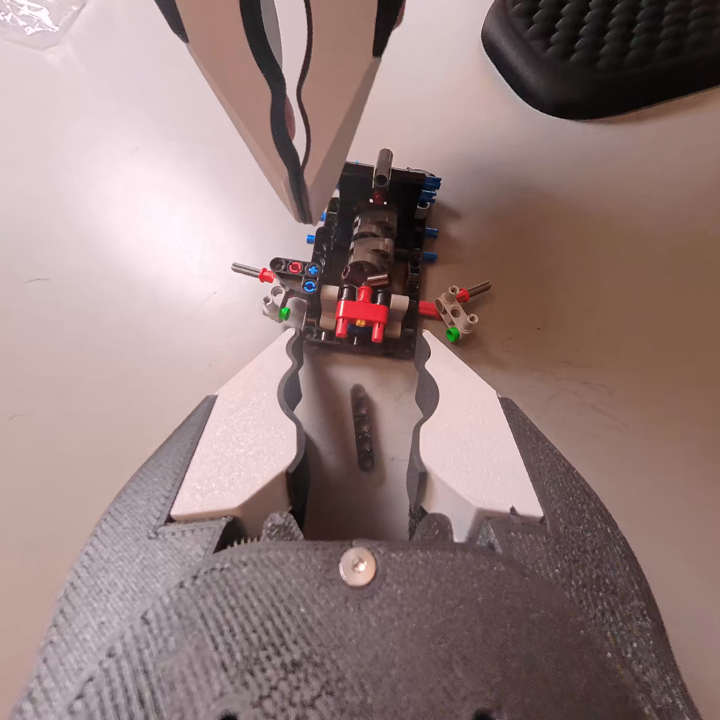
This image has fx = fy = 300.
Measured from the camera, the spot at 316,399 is 6 inches away.
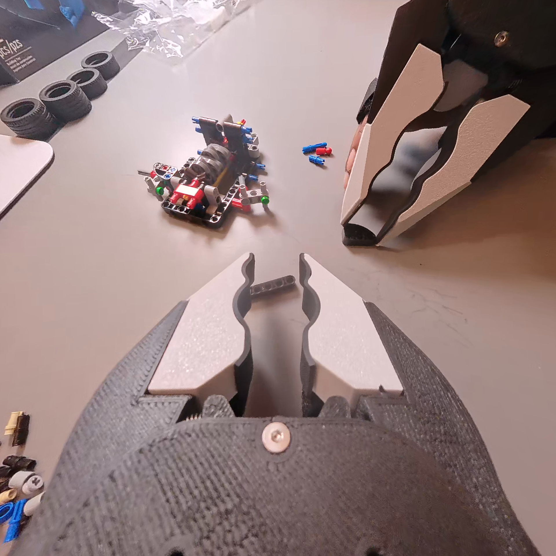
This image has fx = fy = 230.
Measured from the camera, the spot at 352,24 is 13 inches away.
